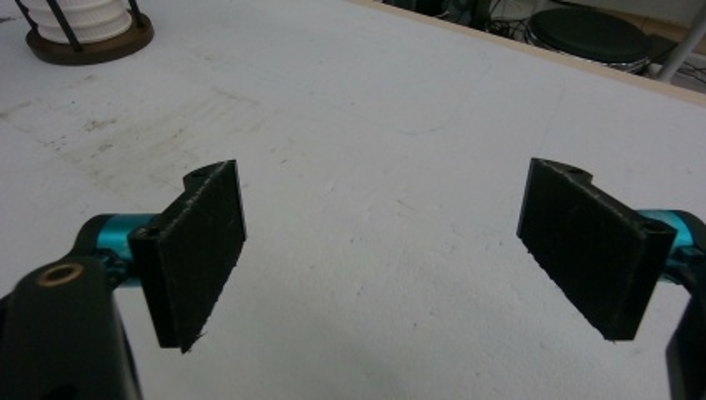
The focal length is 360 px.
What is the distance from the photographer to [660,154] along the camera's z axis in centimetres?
26.9

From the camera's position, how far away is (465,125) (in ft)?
0.934

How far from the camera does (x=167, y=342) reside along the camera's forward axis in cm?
7.2

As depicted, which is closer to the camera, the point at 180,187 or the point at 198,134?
the point at 180,187

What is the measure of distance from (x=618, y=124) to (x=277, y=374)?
0.317 m

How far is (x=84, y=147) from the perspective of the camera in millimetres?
252

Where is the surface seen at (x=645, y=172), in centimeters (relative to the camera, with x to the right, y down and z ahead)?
(20.8, -2.0, 25.4)

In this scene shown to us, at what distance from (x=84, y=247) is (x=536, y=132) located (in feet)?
0.967

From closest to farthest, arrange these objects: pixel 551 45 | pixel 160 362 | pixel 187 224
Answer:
pixel 187 224 → pixel 160 362 → pixel 551 45

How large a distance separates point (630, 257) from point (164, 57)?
38.8cm

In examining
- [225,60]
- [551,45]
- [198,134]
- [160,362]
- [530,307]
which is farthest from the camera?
[551,45]

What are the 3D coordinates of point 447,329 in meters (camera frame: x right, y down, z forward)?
(0.046, 0.062, 0.173)

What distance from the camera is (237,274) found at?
7.46 inches

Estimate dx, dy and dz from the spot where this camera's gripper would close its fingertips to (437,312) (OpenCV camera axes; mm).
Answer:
(33, 47, 66)

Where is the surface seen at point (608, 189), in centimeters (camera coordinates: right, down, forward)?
(17.3, -0.8, 24.2)

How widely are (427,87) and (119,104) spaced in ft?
0.845

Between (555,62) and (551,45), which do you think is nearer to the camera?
(555,62)

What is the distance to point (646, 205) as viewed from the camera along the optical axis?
0.761 feet

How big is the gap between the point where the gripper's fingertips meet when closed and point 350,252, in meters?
0.091

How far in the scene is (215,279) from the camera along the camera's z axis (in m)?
0.087

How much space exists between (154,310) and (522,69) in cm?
37.9

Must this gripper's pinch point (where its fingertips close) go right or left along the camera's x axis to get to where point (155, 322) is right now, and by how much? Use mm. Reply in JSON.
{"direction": "left", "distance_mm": 48}

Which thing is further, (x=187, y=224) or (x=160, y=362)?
(x=160, y=362)

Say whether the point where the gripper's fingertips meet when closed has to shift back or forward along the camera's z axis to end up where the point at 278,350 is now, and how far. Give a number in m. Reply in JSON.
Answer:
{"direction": "forward", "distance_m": 0.051}

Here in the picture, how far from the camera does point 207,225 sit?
8.4cm

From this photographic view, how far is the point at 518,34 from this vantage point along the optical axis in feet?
5.866

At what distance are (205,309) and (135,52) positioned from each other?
14.15 inches
